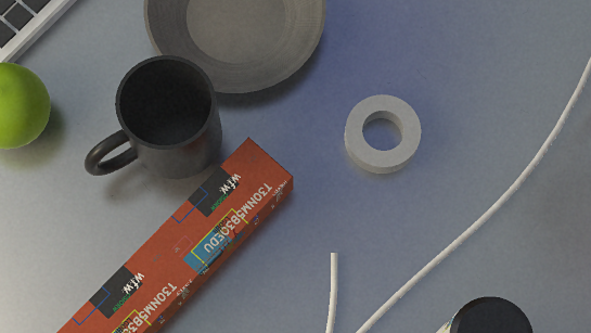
<question>Find the depth of the box near (174, 263).
a) 78.1 cm b) 133.8 cm c) 229.1 cm d) 392.3 cm</question>
<answer>a</answer>
<question>What's the camera depth reading for point (343, 38)?
a) 28.7 cm b) 86.8 cm c) 16.5 cm d) 49.9 cm</question>
<answer>b</answer>
<question>Point (575, 232) closer than 47 cm to the lens?
a) Yes b) No</question>
<answer>b</answer>
<question>Could you estimate how far point (201, 93) is from the camera?
a) 21.2 cm b) 82.7 cm c) 41.9 cm d) 163.2 cm</question>
<answer>b</answer>
<question>Quick sanity check: point (471, 118) more than 40 cm out from the camera?
a) No b) Yes</question>
<answer>b</answer>
<question>i need the depth for point (376, 43)
a) 86.7 cm b) 167.3 cm c) 322.7 cm d) 44.9 cm</question>
<answer>a</answer>
